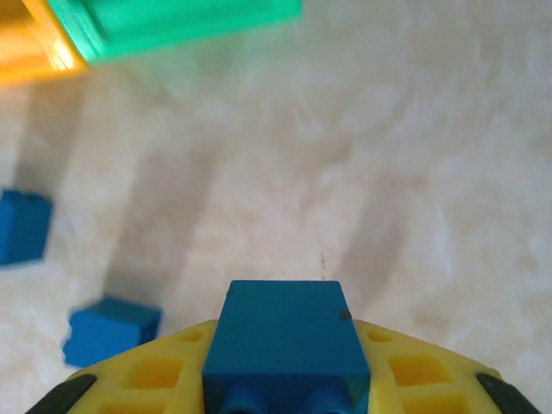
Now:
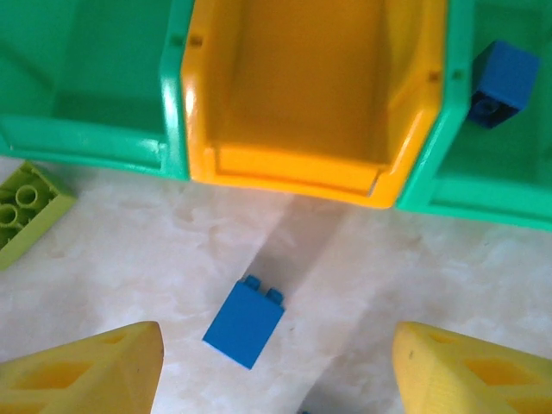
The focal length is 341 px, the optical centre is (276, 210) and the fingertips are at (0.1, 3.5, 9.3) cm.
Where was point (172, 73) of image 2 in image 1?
out of view
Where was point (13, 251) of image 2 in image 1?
out of view
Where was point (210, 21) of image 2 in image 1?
out of view
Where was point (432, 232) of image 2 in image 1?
[175, 76]
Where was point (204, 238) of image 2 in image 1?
out of view
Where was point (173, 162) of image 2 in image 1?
out of view
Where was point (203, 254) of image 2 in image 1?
out of view
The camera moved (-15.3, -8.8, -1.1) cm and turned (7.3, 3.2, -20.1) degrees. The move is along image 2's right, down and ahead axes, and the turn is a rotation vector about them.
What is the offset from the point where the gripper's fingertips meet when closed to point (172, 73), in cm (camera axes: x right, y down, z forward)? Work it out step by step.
Match in image 1: out of view, so can't triangulate
Estimated depth ≈ 15.5 cm
Right of the camera = (x − centre x) × depth ÷ focal length = (172 − 276) × 15.5 ÷ 341 = -4.7 cm
Down from the camera = (y − centre y) × depth ÷ focal length = (73 − 210) × 15.5 ÷ 341 = -6.2 cm
From the fingertips = (right, down, depth) − fingertips = (-4.7, -6.2, 15.5) − (0.1, 3.5, 9.3) = (-4.8, -9.7, 6.2) cm
Between the fingers? no
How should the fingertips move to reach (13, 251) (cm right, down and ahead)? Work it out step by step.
Match in image 1: out of view, so can't triangulate
Estimated depth ≈ 20.8 cm
Right of the camera ≈ -16.3 cm
Down from the camera ≈ 2.5 cm
From the fingertips = (right, down, depth) − fingertips = (-16.3, 2.5, 20.8) − (0.1, 3.5, 9.3) = (-16.4, -1.0, 11.5) cm
Between the fingers? no
